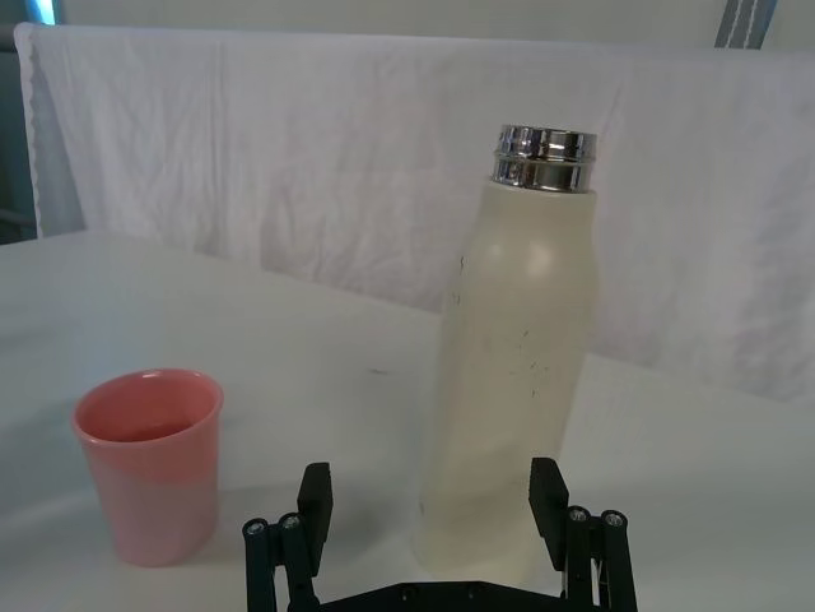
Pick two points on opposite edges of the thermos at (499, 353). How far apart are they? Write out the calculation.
Physical size ~ 6.3 cm
Opposite edges: (441, 344), (581, 367)
Size in pixels = sqrt((581 - 441)**2 + (367 - 344)**2) = 142 px
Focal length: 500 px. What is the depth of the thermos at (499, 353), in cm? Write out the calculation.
Distance = focal length * physical size / size in pixels = 500 * 6.3 / 142 = 22.2 cm
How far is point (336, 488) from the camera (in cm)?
32.2
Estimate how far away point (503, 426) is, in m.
0.22
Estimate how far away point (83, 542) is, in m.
0.27
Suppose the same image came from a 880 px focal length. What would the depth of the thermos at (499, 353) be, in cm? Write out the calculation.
Distance = focal length * physical size / size in pixels = 880 * 6.3 / 142 = 39.0 cm
